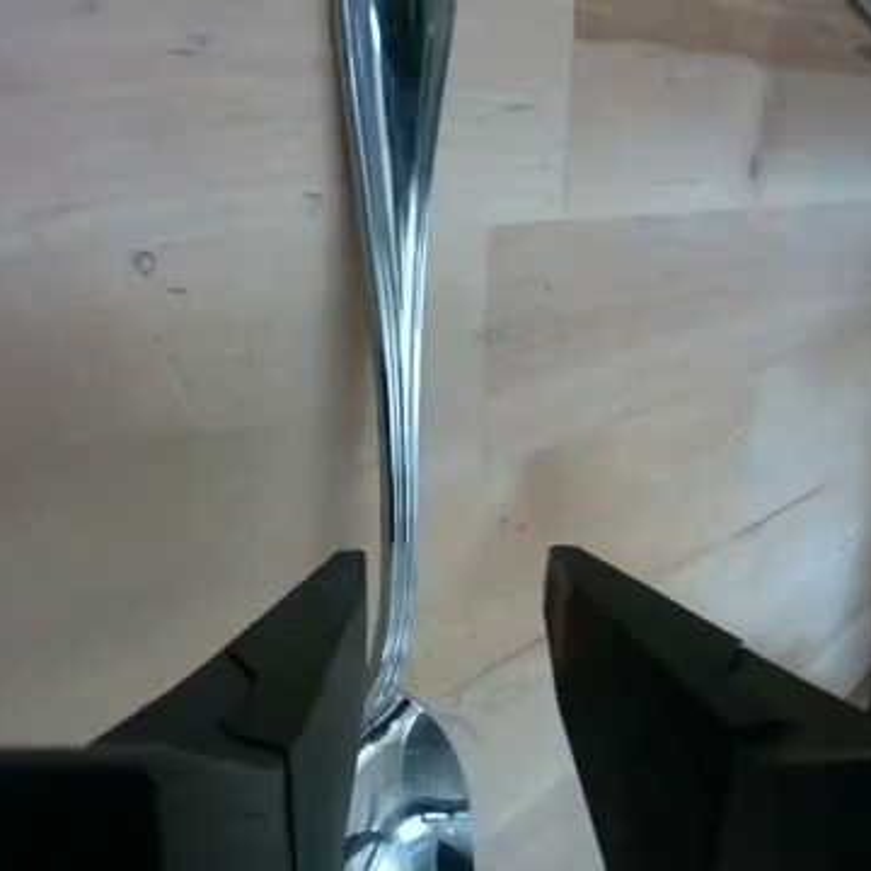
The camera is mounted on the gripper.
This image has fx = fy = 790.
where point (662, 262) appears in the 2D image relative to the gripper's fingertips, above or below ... above
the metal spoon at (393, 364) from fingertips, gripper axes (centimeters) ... 0.9 left, 2.7 up, 1.7 forward
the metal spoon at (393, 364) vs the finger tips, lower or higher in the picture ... higher
